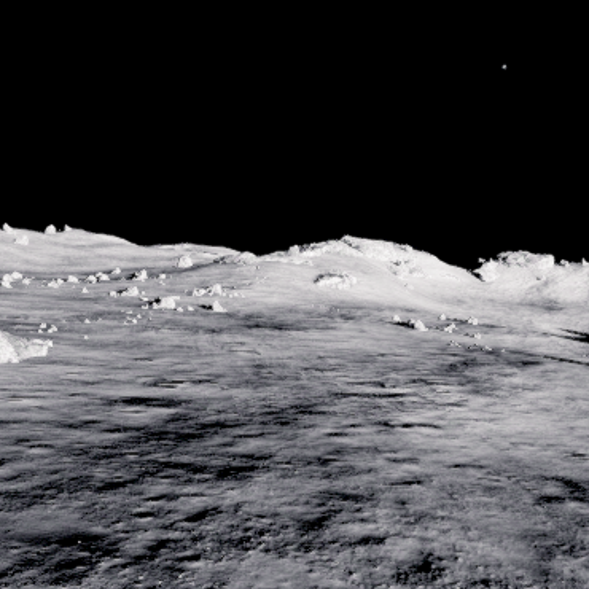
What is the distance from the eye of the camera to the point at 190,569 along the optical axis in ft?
24.5

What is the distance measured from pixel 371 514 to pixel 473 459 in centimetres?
645

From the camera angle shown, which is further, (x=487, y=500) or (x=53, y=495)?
(x=487, y=500)

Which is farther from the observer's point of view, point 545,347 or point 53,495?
point 545,347

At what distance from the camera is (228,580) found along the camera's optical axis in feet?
23.9

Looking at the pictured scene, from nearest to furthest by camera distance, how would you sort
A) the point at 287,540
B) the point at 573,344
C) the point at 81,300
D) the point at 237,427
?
the point at 287,540, the point at 237,427, the point at 81,300, the point at 573,344

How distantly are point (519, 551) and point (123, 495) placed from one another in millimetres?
7792

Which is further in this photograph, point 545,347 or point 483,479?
point 545,347

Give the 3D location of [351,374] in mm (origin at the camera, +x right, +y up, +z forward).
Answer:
(2973, -4505, 27556)

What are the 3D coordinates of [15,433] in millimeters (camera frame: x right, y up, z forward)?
(-7386, -3734, 12744)

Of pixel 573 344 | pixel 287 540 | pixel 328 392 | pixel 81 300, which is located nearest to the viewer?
pixel 287 540

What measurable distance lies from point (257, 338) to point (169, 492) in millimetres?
28433

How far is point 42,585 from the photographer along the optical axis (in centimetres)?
655

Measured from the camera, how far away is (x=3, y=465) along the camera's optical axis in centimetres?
1053

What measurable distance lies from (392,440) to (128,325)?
2700 centimetres

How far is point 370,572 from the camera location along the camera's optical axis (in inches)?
322

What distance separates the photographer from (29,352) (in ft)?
77.3

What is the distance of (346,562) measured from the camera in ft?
27.5

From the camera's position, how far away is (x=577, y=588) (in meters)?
8.69

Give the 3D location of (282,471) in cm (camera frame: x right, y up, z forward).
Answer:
(-32, -449, 1243)

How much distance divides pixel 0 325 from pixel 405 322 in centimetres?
4956

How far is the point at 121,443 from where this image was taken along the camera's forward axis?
13102 mm

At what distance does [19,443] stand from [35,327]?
24.1 metres
